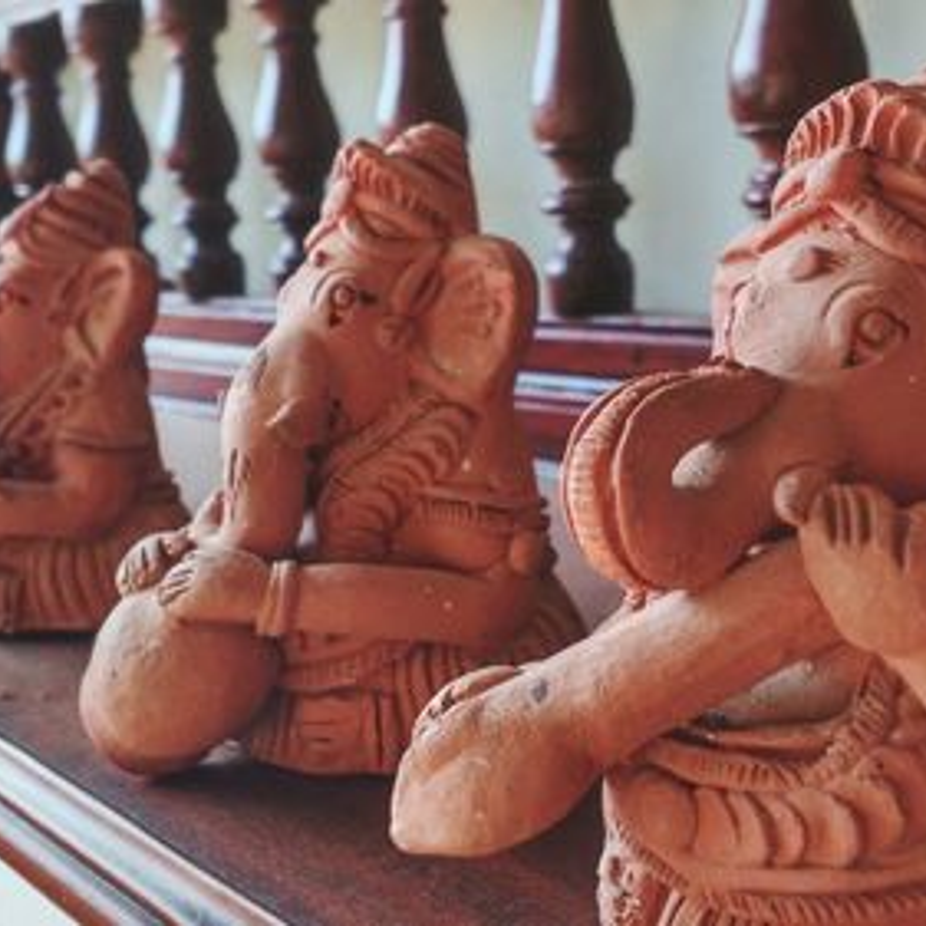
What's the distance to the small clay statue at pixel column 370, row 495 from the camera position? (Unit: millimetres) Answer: Looks like 558mm.
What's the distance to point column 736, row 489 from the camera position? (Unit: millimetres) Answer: Looks like 434mm.
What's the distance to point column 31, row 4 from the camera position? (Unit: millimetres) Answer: Looks like 1023mm.
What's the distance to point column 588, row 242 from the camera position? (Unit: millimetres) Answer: Looks like 761mm.
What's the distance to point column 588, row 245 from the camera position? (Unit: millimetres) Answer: Looks like 760mm.
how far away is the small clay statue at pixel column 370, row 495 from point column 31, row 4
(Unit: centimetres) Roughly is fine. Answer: The distance is about 52cm.
